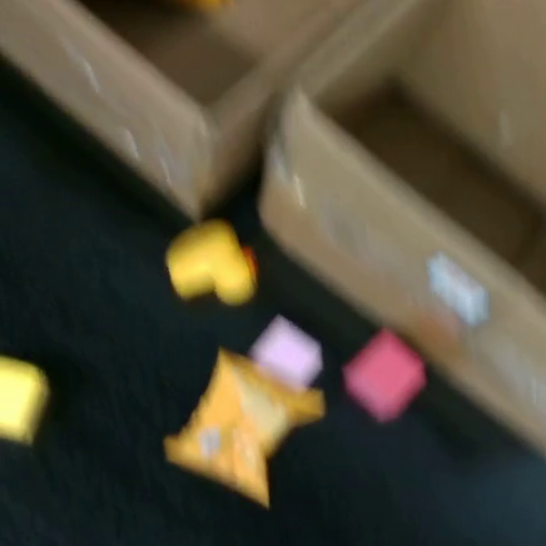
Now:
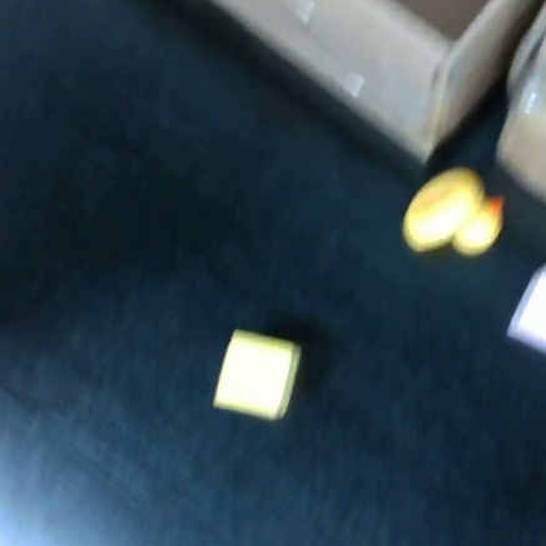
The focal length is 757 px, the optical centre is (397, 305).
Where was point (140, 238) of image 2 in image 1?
out of view
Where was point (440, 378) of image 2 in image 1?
[187, 409]
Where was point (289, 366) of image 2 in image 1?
[36, 388]
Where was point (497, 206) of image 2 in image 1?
[249, 257]
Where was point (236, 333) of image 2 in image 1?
out of view
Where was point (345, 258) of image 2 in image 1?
[103, 295]
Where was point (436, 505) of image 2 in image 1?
[174, 527]
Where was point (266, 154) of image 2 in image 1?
[33, 194]
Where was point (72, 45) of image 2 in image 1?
out of view
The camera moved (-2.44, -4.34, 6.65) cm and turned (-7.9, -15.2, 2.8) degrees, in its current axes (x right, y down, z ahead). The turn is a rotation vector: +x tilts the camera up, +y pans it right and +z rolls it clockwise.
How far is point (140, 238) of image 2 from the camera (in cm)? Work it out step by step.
Match in image 1: out of view, so can't triangulate
Estimated depth ~ 45.3 cm
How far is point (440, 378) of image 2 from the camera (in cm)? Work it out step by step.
Match in image 1: (187, 409)
Lens distortion: small
Corrected for the turn = (187, 409) rotated by (7.9, 15.2, -2.8) degrees = (397, 306)
Shift in y = 306 - 378 = -72 px
Pixels from centre = 306 - 305 = 1 px
Depth = (focal length * move down - pixels from centre * move ahead) / shift = (757 * (-4.34) - 1 * 6.65) / (-72) = (-3285.38 - 6.65) / (-72) = -3292.03 / (-72) = 45.7 cm
